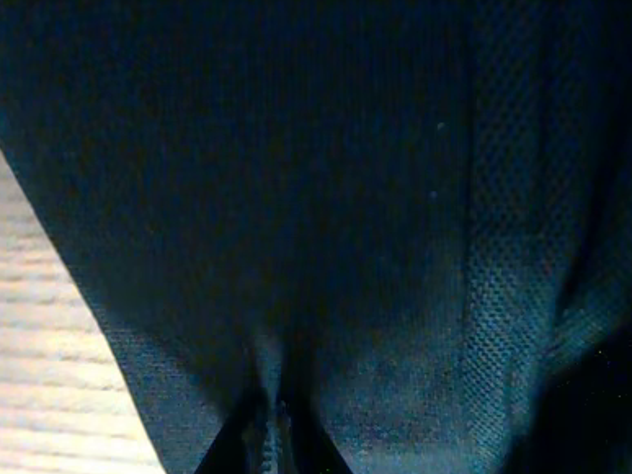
The distance separating the black fabric seen at (396, 162) from the fingertips is 2 inches.
